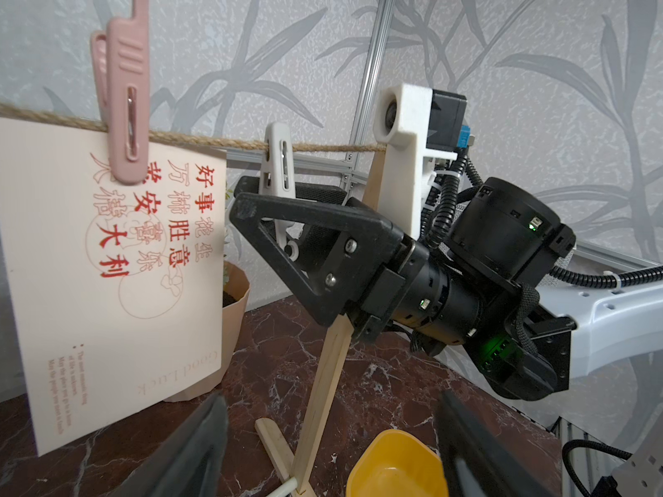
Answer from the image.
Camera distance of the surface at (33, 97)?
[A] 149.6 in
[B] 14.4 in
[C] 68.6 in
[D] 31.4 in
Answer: B
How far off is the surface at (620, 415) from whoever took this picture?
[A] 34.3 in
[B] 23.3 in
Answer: B
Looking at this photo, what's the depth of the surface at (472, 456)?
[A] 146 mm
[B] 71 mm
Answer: B
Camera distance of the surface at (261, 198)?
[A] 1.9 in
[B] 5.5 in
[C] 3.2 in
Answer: B
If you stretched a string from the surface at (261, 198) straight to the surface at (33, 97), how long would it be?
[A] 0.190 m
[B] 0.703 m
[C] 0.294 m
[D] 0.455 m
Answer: D
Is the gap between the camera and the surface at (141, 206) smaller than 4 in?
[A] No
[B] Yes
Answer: A
